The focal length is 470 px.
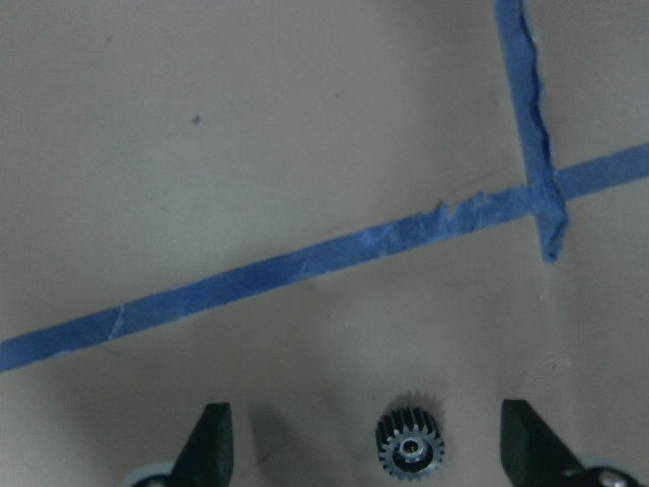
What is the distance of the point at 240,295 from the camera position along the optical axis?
0.149m

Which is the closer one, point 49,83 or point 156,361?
point 49,83

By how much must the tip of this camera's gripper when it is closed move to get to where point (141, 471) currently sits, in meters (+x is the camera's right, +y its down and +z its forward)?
(-0.077, 0.022, 0.004)

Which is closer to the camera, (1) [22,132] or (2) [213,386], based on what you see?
(1) [22,132]

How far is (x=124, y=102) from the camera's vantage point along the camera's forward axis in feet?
0.442

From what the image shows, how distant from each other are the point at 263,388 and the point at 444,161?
93 millimetres

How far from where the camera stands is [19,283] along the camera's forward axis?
14.7 centimetres

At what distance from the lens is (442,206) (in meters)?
0.143

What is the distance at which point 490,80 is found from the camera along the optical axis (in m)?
0.135

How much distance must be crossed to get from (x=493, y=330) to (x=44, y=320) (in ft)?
0.475

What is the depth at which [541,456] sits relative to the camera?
0.119 meters

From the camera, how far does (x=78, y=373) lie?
15.5cm

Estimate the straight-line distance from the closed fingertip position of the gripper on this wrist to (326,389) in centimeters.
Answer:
1.6

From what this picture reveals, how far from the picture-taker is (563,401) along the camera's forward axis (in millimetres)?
161

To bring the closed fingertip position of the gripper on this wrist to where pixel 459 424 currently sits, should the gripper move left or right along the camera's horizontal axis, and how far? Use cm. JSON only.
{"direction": "right", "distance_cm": 3.3}

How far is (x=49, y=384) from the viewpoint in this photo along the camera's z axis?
0.511 feet

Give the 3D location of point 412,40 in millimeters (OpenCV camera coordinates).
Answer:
(24, -58, 132)

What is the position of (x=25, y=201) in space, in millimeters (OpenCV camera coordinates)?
(-91, -13, 141)

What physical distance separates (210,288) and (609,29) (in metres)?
0.139

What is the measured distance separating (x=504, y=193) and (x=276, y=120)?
72mm

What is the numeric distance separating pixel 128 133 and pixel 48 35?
33 millimetres

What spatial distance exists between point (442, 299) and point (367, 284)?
0.081 ft

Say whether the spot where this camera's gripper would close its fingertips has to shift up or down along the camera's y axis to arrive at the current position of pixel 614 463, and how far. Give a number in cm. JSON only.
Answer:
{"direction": "down", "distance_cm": 2.0}

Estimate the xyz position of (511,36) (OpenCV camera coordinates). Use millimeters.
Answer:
(52, -59, 132)
